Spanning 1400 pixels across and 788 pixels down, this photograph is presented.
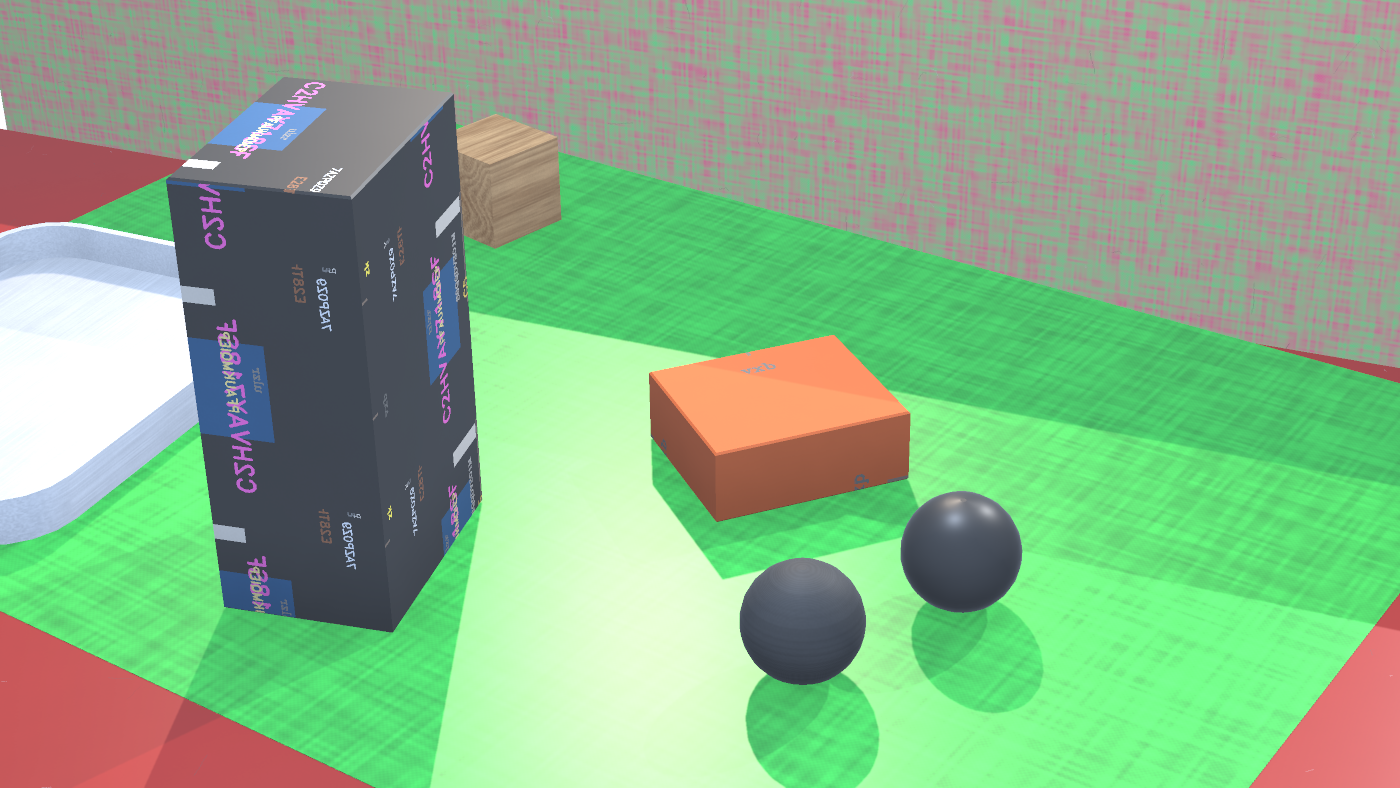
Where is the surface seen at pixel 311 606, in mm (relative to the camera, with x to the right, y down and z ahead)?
(-138, 75, 837)

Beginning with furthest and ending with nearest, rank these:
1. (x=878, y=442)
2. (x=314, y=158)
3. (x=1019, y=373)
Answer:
(x=1019, y=373) > (x=878, y=442) > (x=314, y=158)

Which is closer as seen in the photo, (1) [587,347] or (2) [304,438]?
(2) [304,438]

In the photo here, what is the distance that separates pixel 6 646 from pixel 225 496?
0.311 feet

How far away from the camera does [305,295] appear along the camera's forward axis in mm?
774

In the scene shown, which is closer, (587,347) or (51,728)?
(51,728)

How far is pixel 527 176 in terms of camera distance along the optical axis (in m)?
1.105

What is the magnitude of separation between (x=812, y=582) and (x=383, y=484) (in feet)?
0.494

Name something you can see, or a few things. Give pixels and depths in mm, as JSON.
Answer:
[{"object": "box", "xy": [778, 427], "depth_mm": 895}, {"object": "block", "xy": [507, 180], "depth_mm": 1096}]

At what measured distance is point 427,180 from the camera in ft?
2.669

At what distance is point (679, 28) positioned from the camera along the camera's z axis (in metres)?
1.433

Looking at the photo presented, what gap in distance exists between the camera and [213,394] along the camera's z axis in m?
0.804

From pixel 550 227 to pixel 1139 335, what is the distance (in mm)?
286

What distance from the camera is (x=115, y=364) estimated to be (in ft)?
3.297

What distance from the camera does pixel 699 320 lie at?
40.91 inches

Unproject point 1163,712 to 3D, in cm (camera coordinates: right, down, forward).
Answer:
(15.4, 10.6, 78.7)

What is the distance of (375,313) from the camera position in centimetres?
78.2

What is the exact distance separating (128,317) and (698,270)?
0.255 meters
